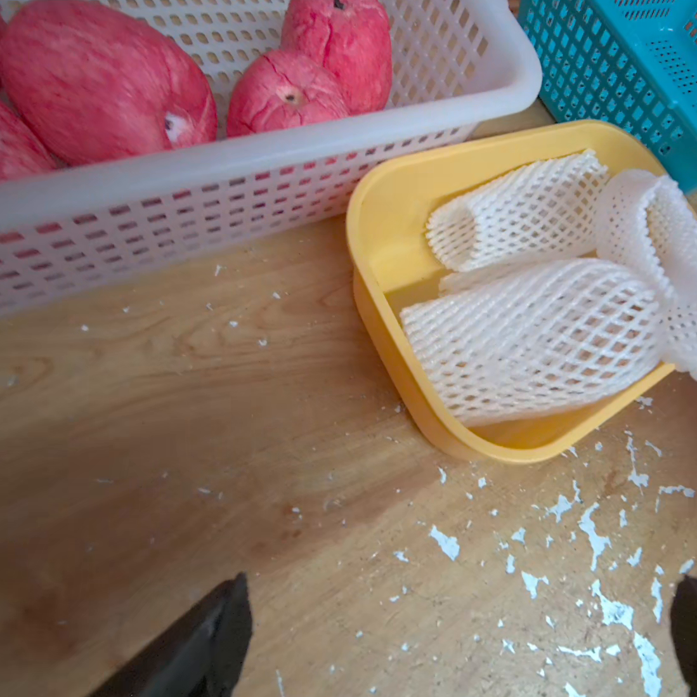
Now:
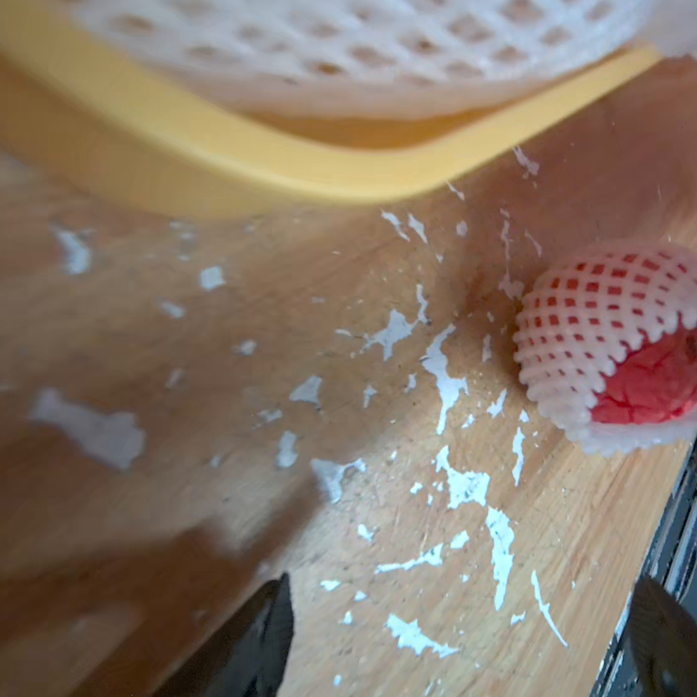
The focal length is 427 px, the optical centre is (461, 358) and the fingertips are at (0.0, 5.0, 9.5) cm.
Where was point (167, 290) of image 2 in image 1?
[467, 487]
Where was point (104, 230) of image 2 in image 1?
[450, 466]
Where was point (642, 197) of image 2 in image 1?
out of view
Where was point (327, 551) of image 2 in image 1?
[530, 626]
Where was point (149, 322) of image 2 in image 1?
[462, 500]
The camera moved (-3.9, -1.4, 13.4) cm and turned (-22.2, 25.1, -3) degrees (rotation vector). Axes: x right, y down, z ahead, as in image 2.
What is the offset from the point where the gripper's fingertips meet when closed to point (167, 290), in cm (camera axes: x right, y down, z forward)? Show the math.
In image 1: (467, 487)
Lens distortion: small
Corrected for the turn = (467, 487) rotated by (22.2, -25.1, 3) degrees = (267, 314)
Shift in x = 267 − 167 = 100 px
Pixels from centre = 267 − 461 = -194 px
Depth = (focal length × move right − pixels from centre × move ahead) / shift = (427 × (-3.9) − (-194) × 13.4) / 100 = (-1665.3 − (-2599.6)) / 100 = 934.3 / 100 = 9.3 cm
Right of the camera = (x − centre x) × depth / focal length = (167 − 461) × 9.3 / 427 = -6.4 cm
Down from the camera = (y − centre y) × depth / focal length = (290 − 358) × 9.3 / 427 = -1.5 cm
From the fingertips = (right, down, depth) − fingertips = (-6.4, -1.5, 9.3) − (0.0, 5.0, 9.5) = (-6.4, -6.5, -0.2) cm
Is that point where the fingertips would close? no
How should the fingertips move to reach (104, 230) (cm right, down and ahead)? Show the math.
In image 1: (450, 466)
Lens distortion: small
Corrected for the turn = (450, 466) rotated by (22.2, -25.1, 3) degrees = (246, 292)
Shift in x = 246 − 104 = 142 px
Pixels from centre = 246 − 461 = -215 px
Depth = (focal length × move right − pixels from centre × move ahead) / shift = (427 × (-3.9) − (-215) × 13.4) / 142 = (-1665.3 − (-2881)) / 142 = 1215.7 / 142 = 8.6 cm
Right of the camera ≈ -7.2 cm
Down from the camera ≈ -2.4 cm
From the fingertips = (right, down, depth) − fingertips = (-7.2, -2.4, 8.6) − (0.0, 5.0, 9.5) = (-7.2, -7.4, -0.9) cm
Is that point where the fingertips would close? no
